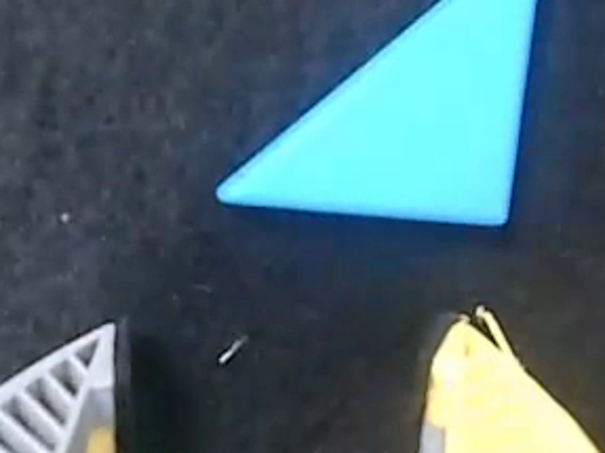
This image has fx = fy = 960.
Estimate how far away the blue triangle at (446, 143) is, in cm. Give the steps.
Actual span: about 2.9 cm
Edge pixels: (373, 56), (508, 218)
Span in the image = sqrt((508 - 373)^2 + (218 - 56)^2) = 211 px
Distance = focal length * actual span / span in the image = 960 * 2.9 / 211 = 13.2 cm
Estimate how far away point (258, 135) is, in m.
0.134
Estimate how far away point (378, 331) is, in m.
0.137
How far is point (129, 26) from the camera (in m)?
0.132
